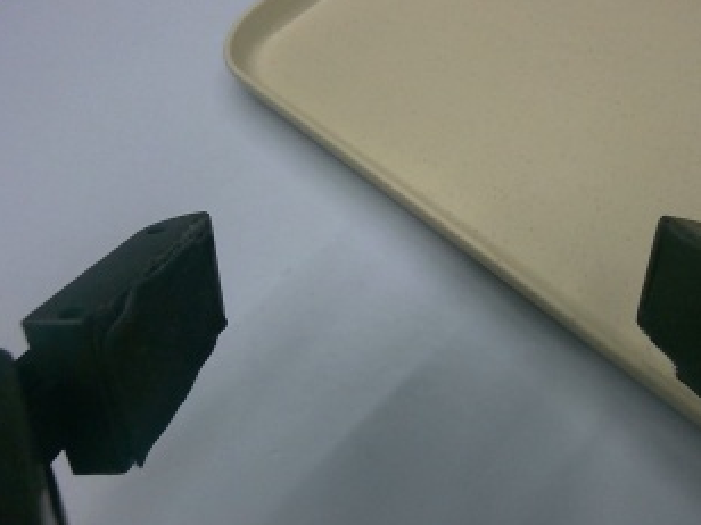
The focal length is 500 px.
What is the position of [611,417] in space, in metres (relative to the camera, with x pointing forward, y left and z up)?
(0.117, -0.065, -0.039)

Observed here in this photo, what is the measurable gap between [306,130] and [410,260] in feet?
0.216

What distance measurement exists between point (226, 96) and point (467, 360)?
6.10 inches

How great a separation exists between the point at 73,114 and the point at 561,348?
0.234 metres

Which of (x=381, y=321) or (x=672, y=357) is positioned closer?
(x=672, y=357)

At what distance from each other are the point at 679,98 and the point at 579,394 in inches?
4.18

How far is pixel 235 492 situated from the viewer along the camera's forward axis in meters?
0.135

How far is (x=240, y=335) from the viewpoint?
15.9cm

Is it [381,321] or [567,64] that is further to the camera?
[567,64]

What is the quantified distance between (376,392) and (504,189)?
0.246ft

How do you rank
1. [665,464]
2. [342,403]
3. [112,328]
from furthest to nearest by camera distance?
[342,403]
[665,464]
[112,328]

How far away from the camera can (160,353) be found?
0.260 feet

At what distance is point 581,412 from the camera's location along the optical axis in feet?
0.393

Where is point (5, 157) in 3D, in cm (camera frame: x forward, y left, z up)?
(23.7, 15.5, 4.7)

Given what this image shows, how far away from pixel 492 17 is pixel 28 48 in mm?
246

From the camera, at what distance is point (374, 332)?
0.147m

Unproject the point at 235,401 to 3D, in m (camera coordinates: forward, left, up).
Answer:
(0.148, 0.033, -0.041)

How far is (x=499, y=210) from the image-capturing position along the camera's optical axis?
5.99 inches

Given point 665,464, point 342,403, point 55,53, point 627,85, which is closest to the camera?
point 665,464

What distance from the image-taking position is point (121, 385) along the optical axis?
7.0 cm

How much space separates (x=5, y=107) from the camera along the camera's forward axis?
25.7 cm

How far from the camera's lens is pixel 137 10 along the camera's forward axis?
0.273 meters
